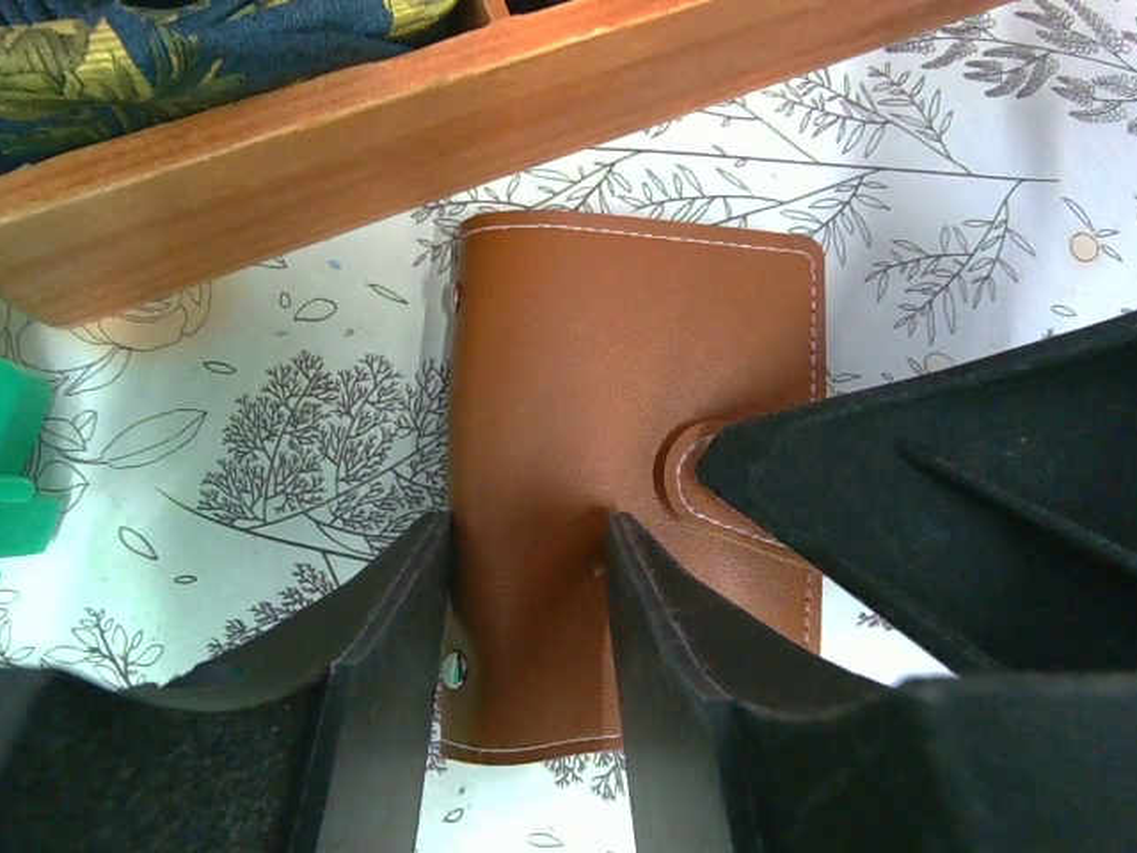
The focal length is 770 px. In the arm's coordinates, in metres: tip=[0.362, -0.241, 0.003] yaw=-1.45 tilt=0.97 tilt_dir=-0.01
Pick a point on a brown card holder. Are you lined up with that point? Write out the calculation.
Brown card holder: at (640, 336)
Spot straight below the gripper: (530, 530)
Error right in the picture ~ 0.021 m
Error up in the picture ~ 0.038 m
Picture right, in the arm's axes = (cos(yaw), sin(yaw)) = (cos(-1.45), sin(-1.45)) = (0.121, -0.993)
Picture up, in the arm's axes = (-sin(yaw), cos(yaw)) = (0.993, 0.121)
Move = error right * picture right + error up * picture up = 0.021 * (0.121, -0.993) + 0.038 * (0.993, 0.121) = (0.040, -0.016) m
New position = tip + move = (0.362, -0.241) + (0.040, -0.016) = (0.402, -0.257) m
Distance to move = sqrt(0.040**2 + (-0.016)**2) = 0.043 m
Lined up (within 0.02 m)? 0.043 >= 0.02, so no
